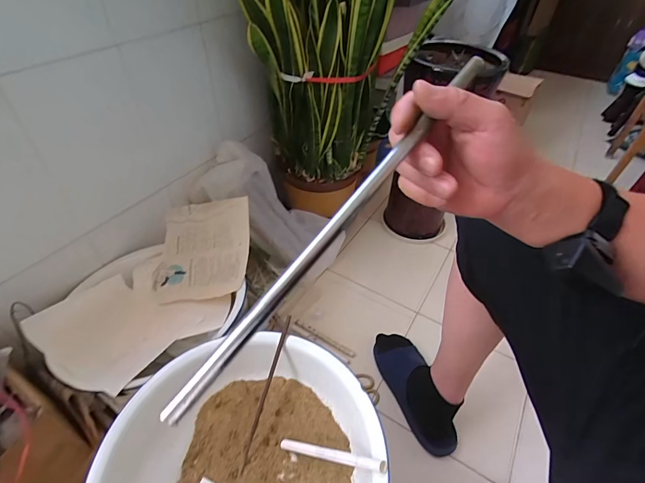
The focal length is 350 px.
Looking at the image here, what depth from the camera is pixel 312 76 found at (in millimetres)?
784

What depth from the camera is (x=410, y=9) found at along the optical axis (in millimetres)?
1240

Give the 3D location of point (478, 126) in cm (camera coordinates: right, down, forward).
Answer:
(11.9, -8.8, 27.0)

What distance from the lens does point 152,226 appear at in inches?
31.14

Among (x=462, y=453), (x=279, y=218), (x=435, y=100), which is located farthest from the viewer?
(x=279, y=218)

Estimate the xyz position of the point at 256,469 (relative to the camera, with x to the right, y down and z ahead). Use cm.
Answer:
(-9.4, 32.4, 50.4)

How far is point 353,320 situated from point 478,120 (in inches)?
30.65

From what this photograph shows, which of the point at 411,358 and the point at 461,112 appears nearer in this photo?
the point at 461,112

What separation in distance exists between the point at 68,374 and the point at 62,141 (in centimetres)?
40.2

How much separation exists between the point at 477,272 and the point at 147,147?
0.725 meters

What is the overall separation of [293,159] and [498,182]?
0.792m

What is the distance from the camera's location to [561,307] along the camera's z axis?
0.514m

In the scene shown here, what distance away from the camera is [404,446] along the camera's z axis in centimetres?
75.1

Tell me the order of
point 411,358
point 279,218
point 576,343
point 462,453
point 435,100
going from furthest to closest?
point 279,218 > point 411,358 > point 462,453 > point 576,343 > point 435,100

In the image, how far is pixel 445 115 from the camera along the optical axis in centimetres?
26.8

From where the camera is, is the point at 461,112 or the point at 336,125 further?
the point at 336,125

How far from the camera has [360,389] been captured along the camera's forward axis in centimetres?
50.2

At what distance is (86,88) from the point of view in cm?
63.5

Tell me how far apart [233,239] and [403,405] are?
517 millimetres

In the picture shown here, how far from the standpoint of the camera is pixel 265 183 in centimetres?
101.3

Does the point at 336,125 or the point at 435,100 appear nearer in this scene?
the point at 435,100

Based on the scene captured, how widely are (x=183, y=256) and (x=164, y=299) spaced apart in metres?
0.098

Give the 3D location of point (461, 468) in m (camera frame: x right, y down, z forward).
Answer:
(0.281, 0.460, 0.718)
